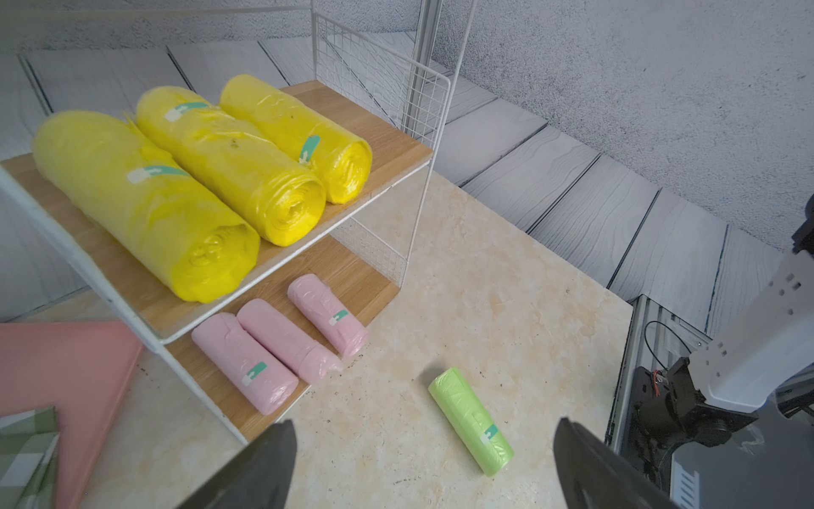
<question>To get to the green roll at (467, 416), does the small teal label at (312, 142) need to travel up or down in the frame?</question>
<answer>down</answer>
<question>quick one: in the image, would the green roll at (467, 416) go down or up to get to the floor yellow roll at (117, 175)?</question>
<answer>up</answer>
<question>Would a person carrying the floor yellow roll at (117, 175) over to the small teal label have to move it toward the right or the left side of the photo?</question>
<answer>right</answer>
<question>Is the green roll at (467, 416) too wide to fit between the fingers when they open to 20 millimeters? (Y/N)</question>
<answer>Y.</answer>
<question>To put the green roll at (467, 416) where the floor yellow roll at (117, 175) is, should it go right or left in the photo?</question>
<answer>left</answer>
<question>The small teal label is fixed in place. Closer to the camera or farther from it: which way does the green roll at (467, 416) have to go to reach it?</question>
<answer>closer</answer>
